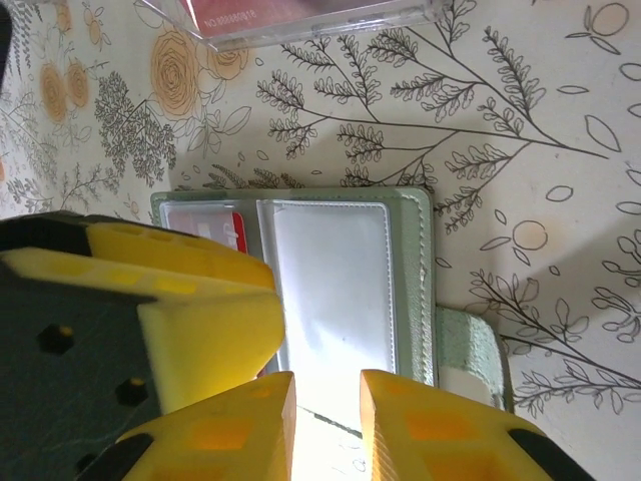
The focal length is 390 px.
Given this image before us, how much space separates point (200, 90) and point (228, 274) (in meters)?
0.097

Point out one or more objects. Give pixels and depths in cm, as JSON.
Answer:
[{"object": "card holder", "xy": [331, 291], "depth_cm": 15.1}, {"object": "red card", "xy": [235, 228], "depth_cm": 17.0}]

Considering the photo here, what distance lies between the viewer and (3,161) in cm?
37.5

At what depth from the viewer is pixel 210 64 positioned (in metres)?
0.173

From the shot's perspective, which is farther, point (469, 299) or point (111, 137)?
point (111, 137)

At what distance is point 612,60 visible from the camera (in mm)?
92

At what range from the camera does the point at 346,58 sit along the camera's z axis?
133 mm

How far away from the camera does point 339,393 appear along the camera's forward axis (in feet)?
0.548

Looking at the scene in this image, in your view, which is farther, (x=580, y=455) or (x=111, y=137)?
(x=111, y=137)

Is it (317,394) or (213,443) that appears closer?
(213,443)

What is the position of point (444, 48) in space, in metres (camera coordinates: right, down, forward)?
(0.035, -0.056, 0.113)

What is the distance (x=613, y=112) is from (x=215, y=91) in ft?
0.486

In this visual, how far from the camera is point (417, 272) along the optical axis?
0.416ft

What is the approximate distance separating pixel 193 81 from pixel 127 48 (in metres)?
0.059

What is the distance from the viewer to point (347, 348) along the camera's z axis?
6.05 inches

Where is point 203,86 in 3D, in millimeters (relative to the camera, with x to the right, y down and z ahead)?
(-55, -71, 179)

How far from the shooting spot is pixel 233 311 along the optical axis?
91mm
